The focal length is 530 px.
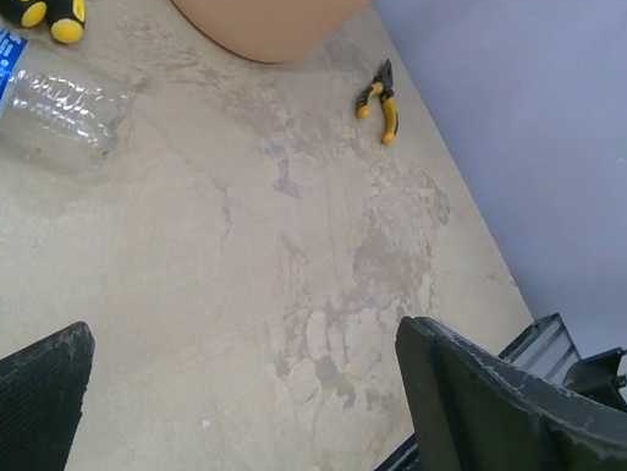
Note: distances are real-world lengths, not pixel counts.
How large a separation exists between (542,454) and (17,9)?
1.287 feet

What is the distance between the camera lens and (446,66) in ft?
2.59

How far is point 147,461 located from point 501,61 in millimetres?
677

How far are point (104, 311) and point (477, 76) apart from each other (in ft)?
2.09

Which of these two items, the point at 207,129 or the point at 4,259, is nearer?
the point at 4,259

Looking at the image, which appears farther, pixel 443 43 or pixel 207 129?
pixel 443 43

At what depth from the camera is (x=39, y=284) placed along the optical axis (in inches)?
11.70

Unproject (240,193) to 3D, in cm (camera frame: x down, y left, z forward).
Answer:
(-3.5, 6.2, 44.0)

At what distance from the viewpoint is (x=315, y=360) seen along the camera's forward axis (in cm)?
42.4

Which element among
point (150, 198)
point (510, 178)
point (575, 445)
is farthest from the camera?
point (510, 178)

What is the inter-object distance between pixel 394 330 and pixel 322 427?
0.459 feet

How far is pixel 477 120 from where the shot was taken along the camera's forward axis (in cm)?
77.6

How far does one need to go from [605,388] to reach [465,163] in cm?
42.3

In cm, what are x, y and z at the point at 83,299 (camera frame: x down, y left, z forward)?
(3.9, 14.0, 31.2)

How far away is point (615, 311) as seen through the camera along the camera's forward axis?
71.2 cm

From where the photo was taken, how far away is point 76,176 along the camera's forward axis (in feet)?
1.12

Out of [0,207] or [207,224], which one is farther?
[207,224]

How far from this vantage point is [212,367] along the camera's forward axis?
35.6 cm

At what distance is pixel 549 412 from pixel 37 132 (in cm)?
30.0

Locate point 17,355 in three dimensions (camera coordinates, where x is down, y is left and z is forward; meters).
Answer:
(0.025, 0.062, 0.106)

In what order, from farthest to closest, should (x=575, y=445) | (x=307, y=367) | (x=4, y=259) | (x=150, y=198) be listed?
1. (x=307, y=367)
2. (x=150, y=198)
3. (x=4, y=259)
4. (x=575, y=445)

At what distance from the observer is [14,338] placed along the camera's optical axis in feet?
0.91

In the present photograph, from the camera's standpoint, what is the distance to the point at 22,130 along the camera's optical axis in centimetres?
29.0
